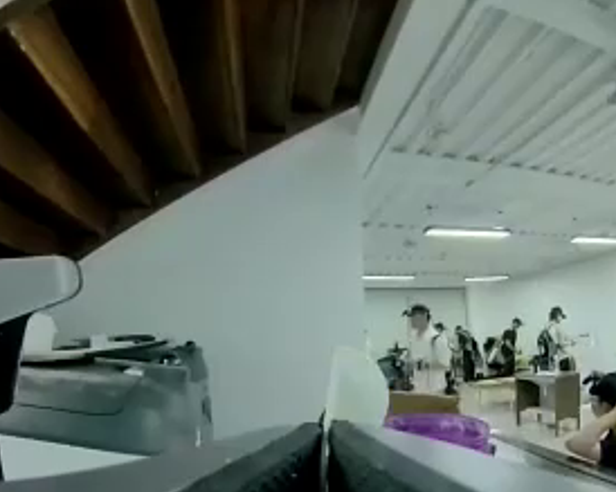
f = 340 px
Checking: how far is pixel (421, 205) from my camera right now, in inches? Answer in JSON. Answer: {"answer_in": 151.8}
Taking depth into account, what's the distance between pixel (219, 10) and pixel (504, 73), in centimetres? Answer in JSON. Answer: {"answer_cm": 173.9}
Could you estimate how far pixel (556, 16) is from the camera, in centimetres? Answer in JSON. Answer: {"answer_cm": 114.5}
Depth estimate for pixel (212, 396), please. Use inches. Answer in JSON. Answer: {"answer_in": 62.2}
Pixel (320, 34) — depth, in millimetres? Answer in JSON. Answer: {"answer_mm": 1381}
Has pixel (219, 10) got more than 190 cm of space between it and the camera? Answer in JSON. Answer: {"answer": false}
